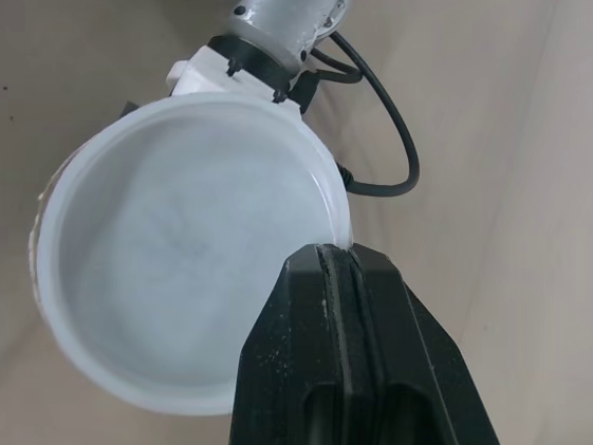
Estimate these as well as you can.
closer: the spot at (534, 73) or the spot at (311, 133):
spot at (311, 133)
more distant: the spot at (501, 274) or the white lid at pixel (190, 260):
spot at (501, 274)
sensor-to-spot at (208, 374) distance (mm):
99
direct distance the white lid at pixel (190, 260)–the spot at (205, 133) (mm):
33
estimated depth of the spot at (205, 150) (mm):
103
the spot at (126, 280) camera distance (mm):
100
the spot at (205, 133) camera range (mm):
100
